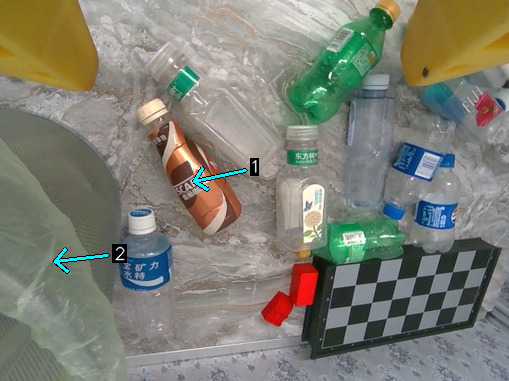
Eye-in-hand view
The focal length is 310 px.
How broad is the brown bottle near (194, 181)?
about 4.9cm
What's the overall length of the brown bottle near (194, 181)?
about 16.1cm
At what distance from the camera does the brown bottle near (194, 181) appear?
about 34.3cm
